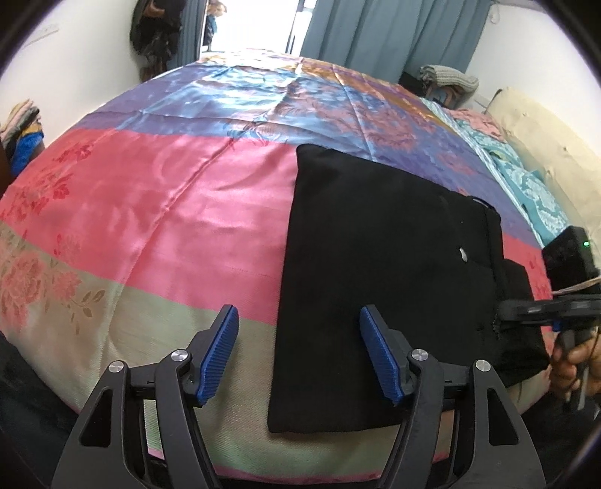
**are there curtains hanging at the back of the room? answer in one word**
yes

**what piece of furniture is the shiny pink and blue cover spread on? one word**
bed

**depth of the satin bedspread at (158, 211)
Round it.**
0.19 m

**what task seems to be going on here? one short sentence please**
someone seems to be folding a black piece of clothing.

